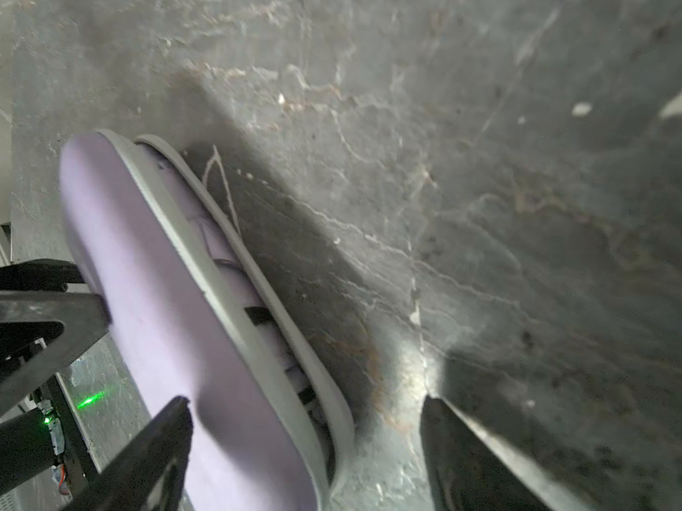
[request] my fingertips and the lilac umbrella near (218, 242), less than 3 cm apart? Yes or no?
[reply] no
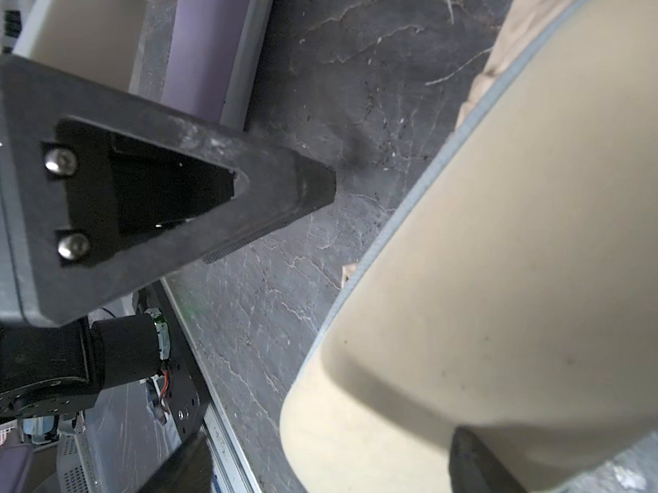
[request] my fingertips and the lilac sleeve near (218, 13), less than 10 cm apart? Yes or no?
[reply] no
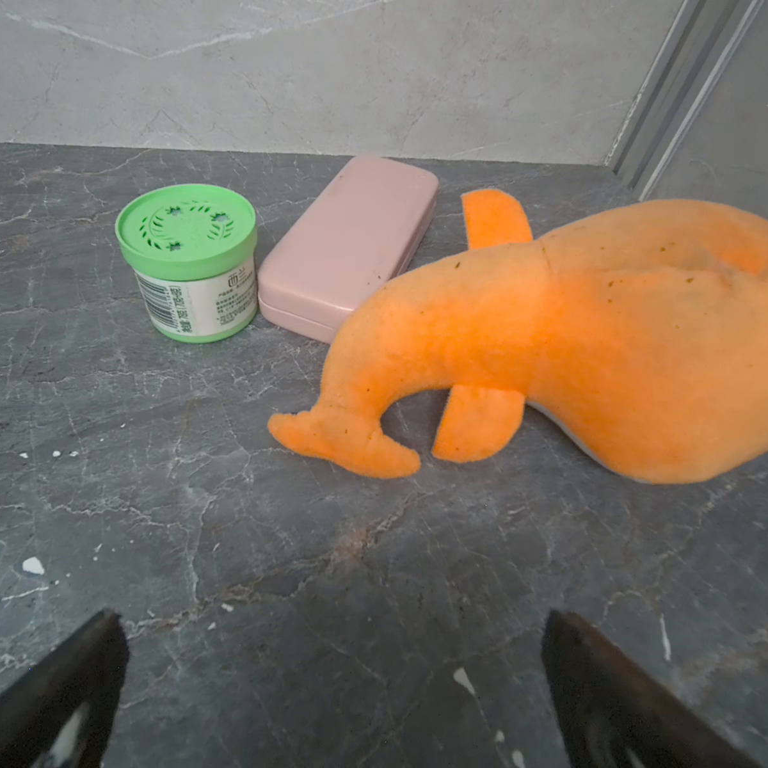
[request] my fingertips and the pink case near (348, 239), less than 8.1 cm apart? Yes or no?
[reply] no
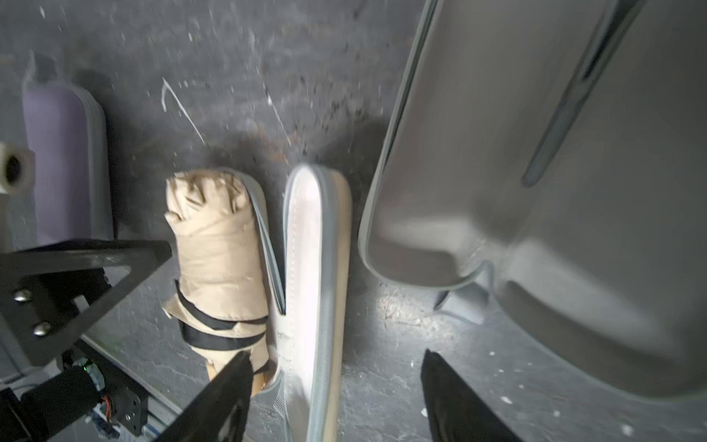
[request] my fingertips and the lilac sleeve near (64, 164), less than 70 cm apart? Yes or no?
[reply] yes
